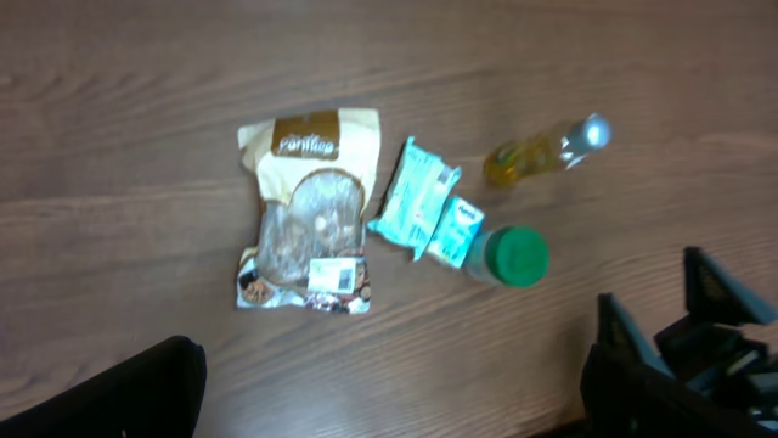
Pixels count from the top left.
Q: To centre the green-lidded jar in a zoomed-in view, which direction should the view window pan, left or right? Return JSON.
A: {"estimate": "right"}
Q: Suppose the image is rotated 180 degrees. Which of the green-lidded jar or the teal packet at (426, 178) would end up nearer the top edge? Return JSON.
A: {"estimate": "the green-lidded jar"}
